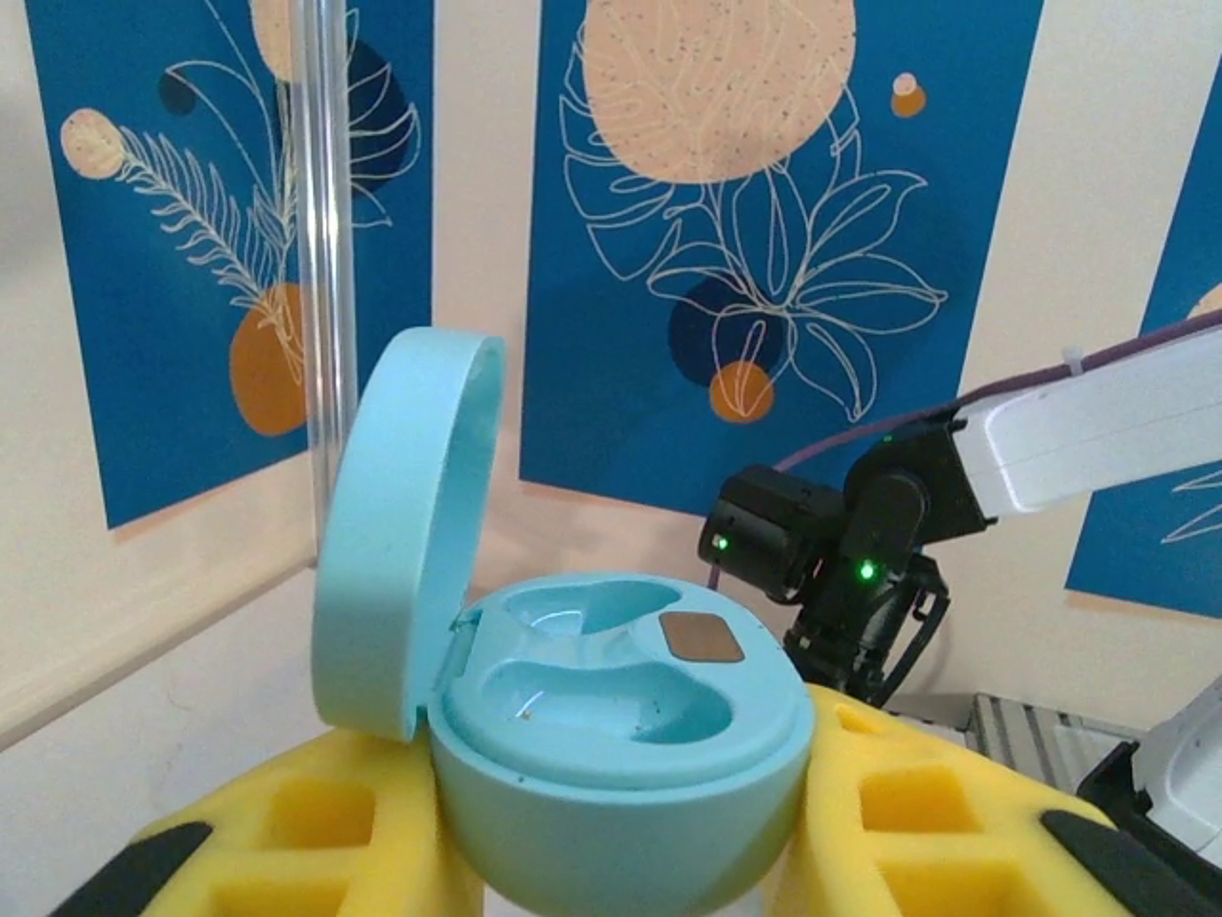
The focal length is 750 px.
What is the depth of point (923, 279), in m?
0.65
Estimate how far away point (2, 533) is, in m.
0.56
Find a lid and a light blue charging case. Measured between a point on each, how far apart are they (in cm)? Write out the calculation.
Lid: pixel (405, 520), depth ~ 6.4 cm
Light blue charging case: pixel (655, 820), depth ~ 6.0 cm
Difference in the image plane ~ 3.2 cm
Depth difference = 6.4 - 6.0 = 0.4 cm
Straight-line distance = sqrt(difference in the image plane**2 + depth difference**2) = sqrt(3.2**2 + 0.4**2) = 3.2 cm
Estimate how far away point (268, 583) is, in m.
0.83
